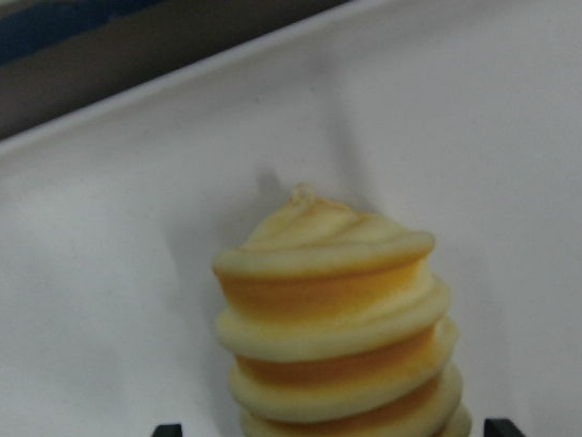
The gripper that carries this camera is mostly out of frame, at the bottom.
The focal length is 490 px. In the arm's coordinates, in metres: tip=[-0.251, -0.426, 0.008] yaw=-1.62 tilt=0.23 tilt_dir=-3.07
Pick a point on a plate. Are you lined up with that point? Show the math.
Plate: at (464, 119)
Spot straight below the gripper: (329, 432)
Gap right in the picture ~ 0.038 m
Gap up in the picture ~ 0.097 m
Picture right, in the arm's axes = (cos(yaw), sin(yaw)) = (cos(-1.62), sin(-1.62)) = (-0.049, -0.999)
Picture up, in the arm's axes = (-sin(yaw), cos(yaw)) = (0.999, -0.049)
Move = gap right * picture right + gap up * picture up = 0.038 * (-0.049, -0.999) + 0.097 * (0.999, -0.049) = (0.095, -0.043) m
New position = tip + move = (-0.251, -0.426) + (0.095, -0.043) = (-0.156, -0.469) m
Distance to move = sqrt(0.095**2 + (-0.043)**2) = 0.104 m
Lined up (within 0.02 m)? 0.104 >= 0.02, so no
